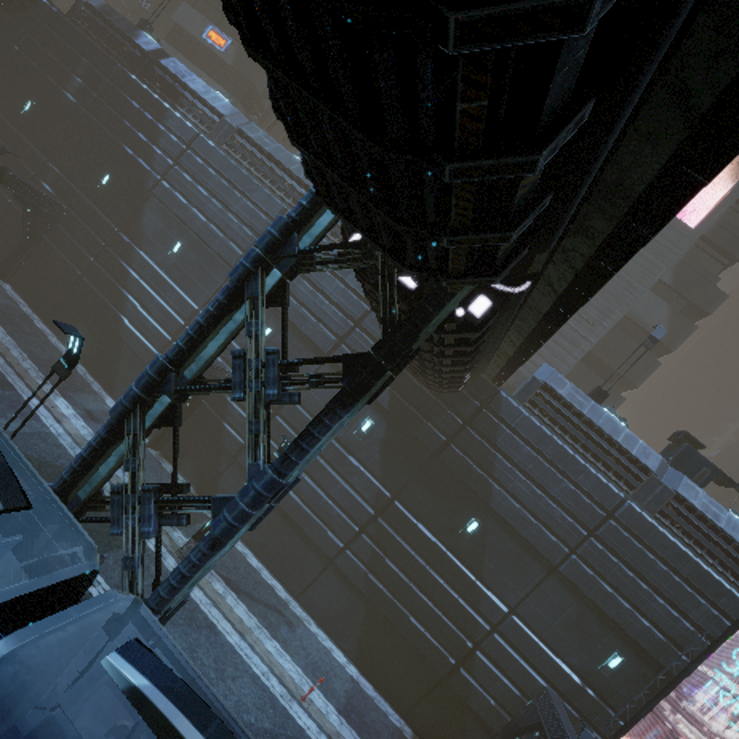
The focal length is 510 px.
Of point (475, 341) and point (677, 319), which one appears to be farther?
point (677, 319)

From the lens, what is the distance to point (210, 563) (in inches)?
327

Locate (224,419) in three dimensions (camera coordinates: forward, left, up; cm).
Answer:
(2207, 649, -228)

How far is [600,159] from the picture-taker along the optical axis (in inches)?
198

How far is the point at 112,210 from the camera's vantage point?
24364 millimetres

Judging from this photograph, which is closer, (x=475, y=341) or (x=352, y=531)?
(x=475, y=341)

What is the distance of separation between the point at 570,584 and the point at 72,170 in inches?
1153

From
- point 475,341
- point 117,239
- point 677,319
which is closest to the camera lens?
point 475,341

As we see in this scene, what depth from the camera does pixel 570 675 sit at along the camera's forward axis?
61.5 feet

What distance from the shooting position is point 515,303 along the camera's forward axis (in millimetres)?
9574

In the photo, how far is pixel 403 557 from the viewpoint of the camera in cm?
2006

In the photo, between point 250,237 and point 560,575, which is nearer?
point 560,575

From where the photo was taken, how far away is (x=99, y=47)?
2567 cm

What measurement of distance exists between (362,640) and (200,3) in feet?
139

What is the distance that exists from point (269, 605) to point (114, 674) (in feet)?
50.1

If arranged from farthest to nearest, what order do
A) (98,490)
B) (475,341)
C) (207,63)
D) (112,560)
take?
1. (207,63)
2. (112,560)
3. (475,341)
4. (98,490)

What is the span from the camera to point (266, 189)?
2327 centimetres

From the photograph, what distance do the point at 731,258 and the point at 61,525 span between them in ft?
127

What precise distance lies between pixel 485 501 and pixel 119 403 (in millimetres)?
15406

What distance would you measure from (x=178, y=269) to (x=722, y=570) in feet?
81.3

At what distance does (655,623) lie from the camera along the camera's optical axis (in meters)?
18.7

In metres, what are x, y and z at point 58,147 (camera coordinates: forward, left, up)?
(25.37, 15.99, 11.28)

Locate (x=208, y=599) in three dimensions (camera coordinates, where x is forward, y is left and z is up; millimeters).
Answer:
(15842, 5276, -7518)
